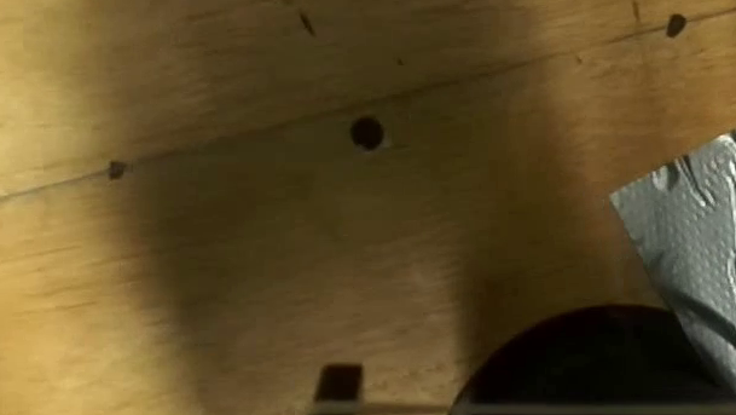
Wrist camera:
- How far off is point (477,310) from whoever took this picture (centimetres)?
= 25
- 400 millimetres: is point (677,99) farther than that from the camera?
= No.
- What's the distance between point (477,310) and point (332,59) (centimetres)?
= 8
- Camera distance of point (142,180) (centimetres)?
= 25
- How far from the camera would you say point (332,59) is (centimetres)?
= 25
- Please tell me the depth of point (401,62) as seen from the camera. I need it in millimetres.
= 246
